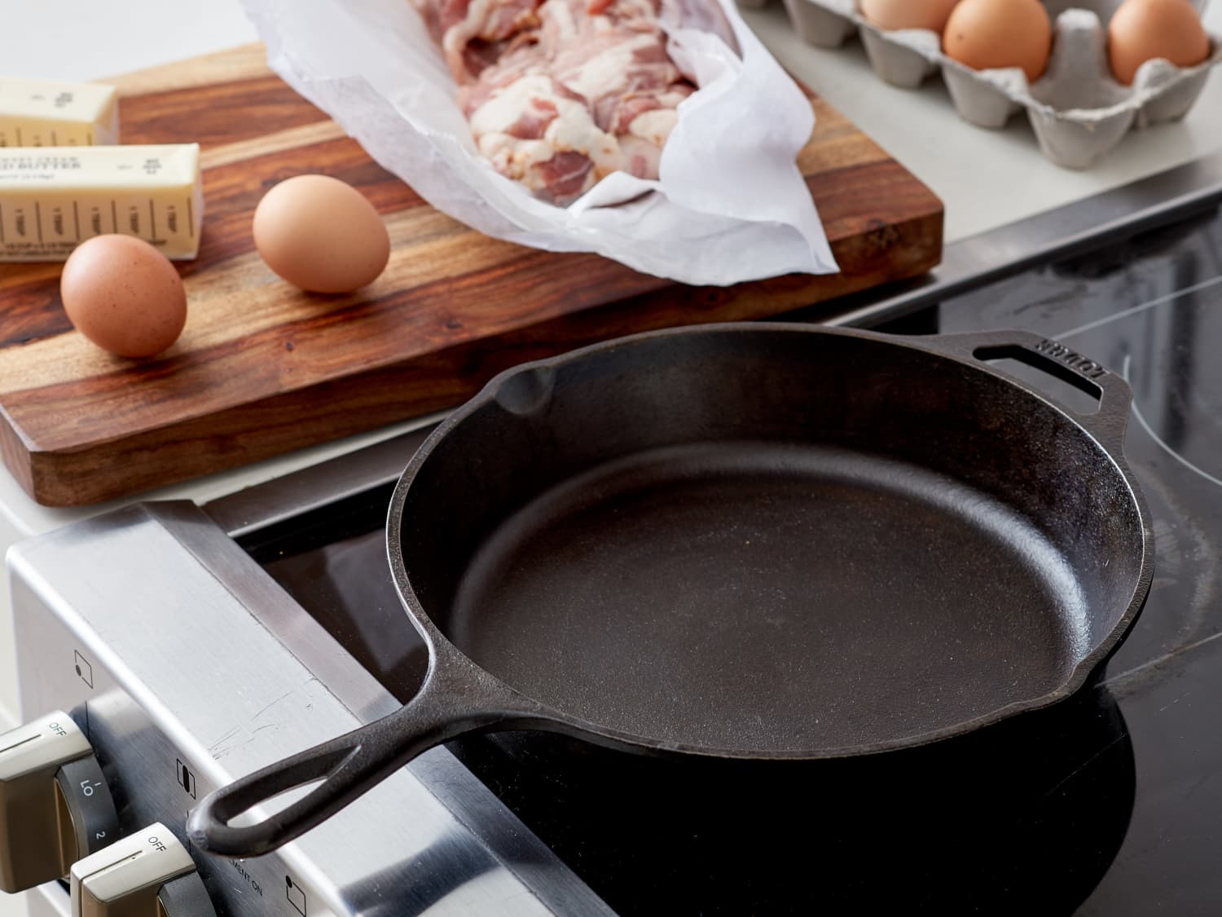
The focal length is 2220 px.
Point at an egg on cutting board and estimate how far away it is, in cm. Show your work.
Location: (320, 235)
Opposite edges: (258, 205), (385, 264)
Apparent span = √((385 − 258)² + (264 − 205)²) = 140 px
Physical span ≈ 6.1 cm
Distance = focal length × physical span / apparent span = 2220 × 6.1 / 140 = 96.7 cm
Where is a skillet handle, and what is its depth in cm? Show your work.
Location: (356, 760)
Opposite edges: (192, 841), (507, 687)
Apparent span = √((507 − 192)² + (841 − 687)²) = 351 px
Physical span ≈ 10.3 cm
Distance = focal length × physical span / apparent span = 2220 × 10.3 / 351 = 65.1 cm
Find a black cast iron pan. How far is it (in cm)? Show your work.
Location: (745, 552)
Opposite edges: (195, 816), (1126, 478)
Apparent span = √((1126 − 195)² + (816 − 478)²) = 990 px
Physical span ≈ 37.5 cm
Distance = focal length × physical span / apparent span = 2220 × 37.5 / 990 = 84.1 cm
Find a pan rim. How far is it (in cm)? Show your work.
Location: (796, 756)
Opposite edges: (386, 542), (1150, 572)
Apparent span = √((1150 − 386)² + (572 − 542)²) = 765 px
Physical span ≈ 24.7 cm
Distance = focal length × physical span / apparent span = 2220 × 24.7 / 765 = 71.7 cm
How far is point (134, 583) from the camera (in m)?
0.83
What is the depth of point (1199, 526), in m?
0.86
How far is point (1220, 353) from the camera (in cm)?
97.9
